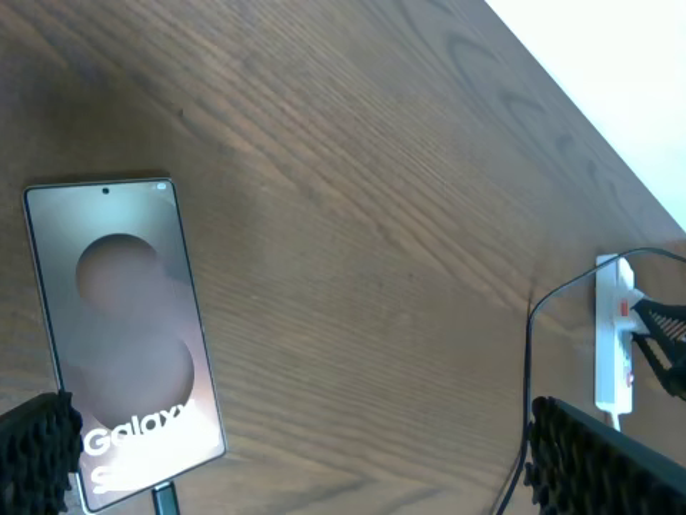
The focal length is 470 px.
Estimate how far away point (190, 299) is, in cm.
26.5
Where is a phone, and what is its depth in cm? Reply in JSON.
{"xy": [106, 238], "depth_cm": 24.0}
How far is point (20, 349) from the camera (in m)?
0.220
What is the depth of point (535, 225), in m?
0.545
